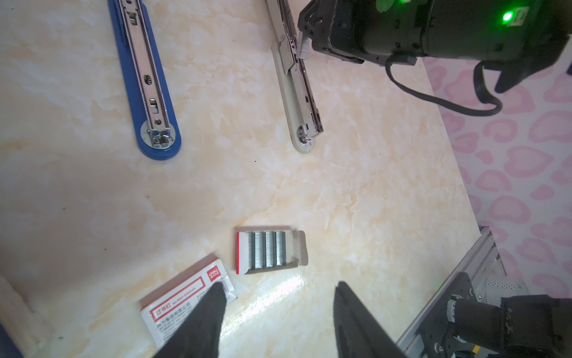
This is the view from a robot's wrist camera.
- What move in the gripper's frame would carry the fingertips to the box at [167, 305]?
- Left: 8.9cm, down: 7.3cm and forward: 4.3cm.
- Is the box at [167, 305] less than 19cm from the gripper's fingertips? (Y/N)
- Y.
